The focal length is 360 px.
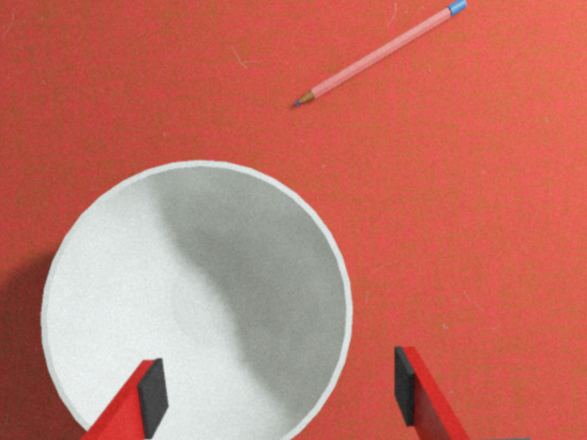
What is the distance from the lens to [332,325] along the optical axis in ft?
0.660

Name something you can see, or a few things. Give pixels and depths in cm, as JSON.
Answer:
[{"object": "bowl", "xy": [201, 307], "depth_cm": 23.8}, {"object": "pencil", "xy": [384, 50], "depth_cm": 25.0}]

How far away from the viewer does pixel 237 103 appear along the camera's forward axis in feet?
0.835

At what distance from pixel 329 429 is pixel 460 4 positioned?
1.003ft

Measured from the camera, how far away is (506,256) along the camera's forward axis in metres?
0.244

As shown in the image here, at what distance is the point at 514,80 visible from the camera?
255 mm

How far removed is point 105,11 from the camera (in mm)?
261

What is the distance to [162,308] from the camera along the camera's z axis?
0.777 feet

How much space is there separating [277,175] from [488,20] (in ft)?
0.628

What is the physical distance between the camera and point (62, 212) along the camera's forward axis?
248 millimetres

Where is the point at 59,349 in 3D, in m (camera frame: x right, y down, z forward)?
(-0.121, 0.067, 0.189)

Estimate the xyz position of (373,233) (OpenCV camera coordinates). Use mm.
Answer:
(55, 10, 246)

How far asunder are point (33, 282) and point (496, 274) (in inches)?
12.28

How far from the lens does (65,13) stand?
26.1 centimetres

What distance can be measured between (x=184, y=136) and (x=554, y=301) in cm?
27.9
